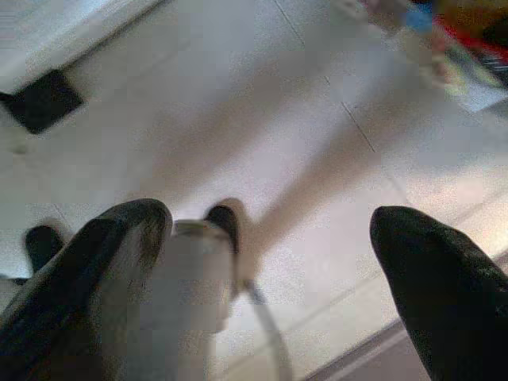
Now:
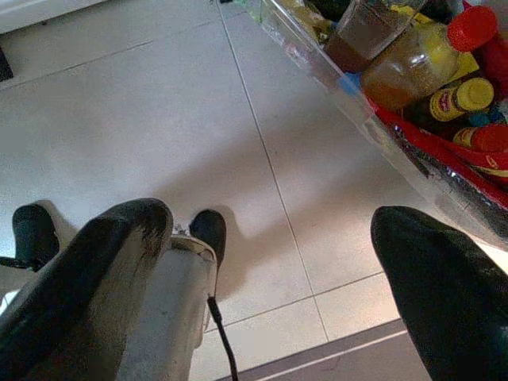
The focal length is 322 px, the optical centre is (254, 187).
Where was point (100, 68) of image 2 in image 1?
[165, 70]
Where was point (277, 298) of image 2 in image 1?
hidden
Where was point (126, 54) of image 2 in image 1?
[187, 49]
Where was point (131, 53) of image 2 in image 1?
[192, 47]
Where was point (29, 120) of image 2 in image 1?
[109, 140]
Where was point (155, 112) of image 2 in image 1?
[229, 99]
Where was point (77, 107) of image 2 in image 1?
[152, 114]
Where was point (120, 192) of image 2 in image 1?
[215, 188]
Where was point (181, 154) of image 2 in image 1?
[265, 134]
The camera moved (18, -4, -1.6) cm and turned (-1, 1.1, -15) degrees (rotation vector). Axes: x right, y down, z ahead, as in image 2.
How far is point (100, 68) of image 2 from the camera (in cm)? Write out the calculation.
Match in image 1: (165, 70)
Lens distortion: small
Without the rotation = (165, 70) rotated by (1, -1.1, 15) degrees = (192, 43)
Parallax in x = 192 - 100 = 92 px
Pixels from centre = 192 - 254 = -62 px
Depth = (focal length * move right - pixels from centre * move ahead) / parallax = (322 * 18 - (-62) * (-1.6)) / 92 = (5796 - 99.2) / 92 = 5696.8 / 92 = 61.9 cm
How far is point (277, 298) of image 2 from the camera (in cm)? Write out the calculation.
Match in image 1: hidden, so can't triangulate
Estimated depth ~ 66.0 cm
